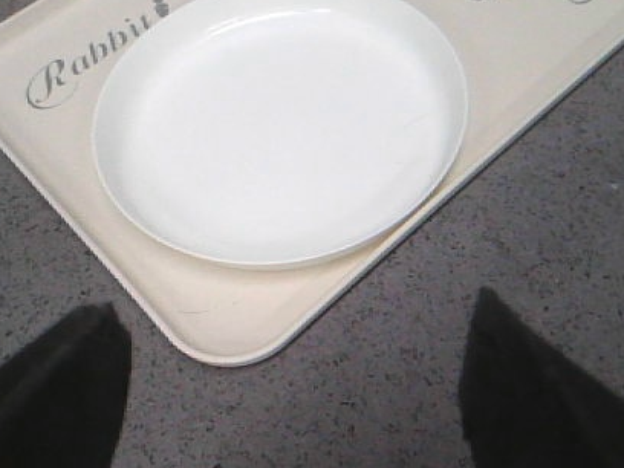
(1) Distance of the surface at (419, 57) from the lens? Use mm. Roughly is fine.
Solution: ~380 millimeters
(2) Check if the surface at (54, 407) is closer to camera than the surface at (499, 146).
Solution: yes
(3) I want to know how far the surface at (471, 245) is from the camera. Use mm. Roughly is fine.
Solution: ~335 millimeters
